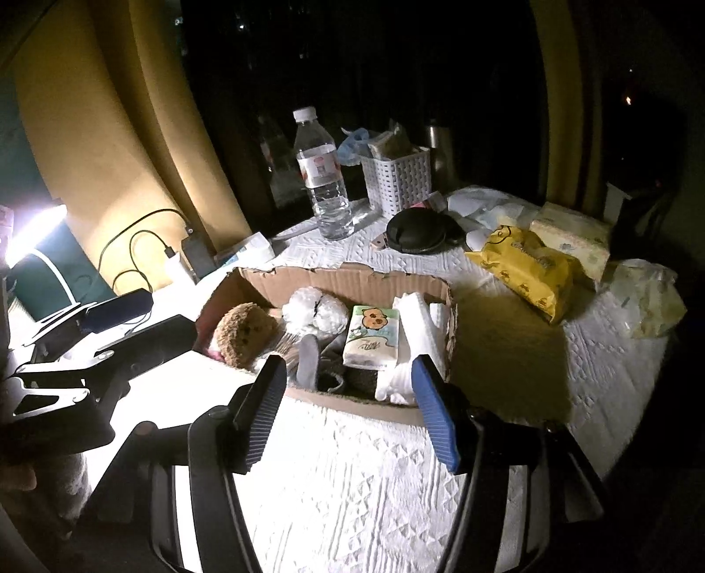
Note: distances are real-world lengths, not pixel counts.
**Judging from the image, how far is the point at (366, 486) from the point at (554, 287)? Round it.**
roughly 11 inches

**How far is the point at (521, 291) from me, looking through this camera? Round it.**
roughly 11 inches

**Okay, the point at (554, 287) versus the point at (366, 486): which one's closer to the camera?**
the point at (366, 486)

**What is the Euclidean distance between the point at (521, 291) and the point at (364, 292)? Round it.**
roughly 7 inches

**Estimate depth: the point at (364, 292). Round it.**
roughly 11 inches

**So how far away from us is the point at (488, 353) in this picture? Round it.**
roughly 10 inches

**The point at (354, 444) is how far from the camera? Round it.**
roughly 8 inches

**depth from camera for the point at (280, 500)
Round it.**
roughly 7 inches

